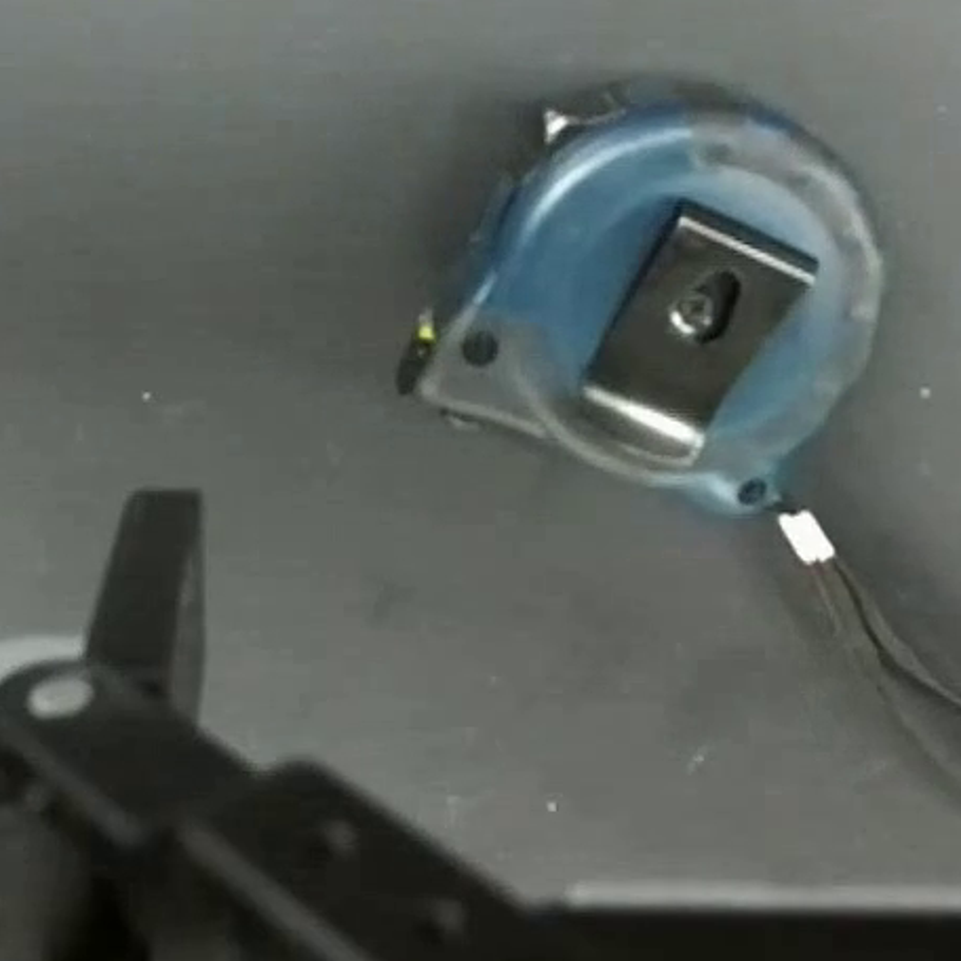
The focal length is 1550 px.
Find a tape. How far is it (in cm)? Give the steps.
Position in the image: (591, 249)
Edge pixels: (486, 214), (869, 356)
Apparent span = √((869 - 486)² + (356 - 214)²) = 408 px
True span ≈ 6.1 cm
Distance = focal length · true span / apparent span = 1550 · 6.1 / 408 = 23.2 cm
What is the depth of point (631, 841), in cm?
29.9
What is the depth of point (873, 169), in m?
0.249
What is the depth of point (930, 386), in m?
0.262
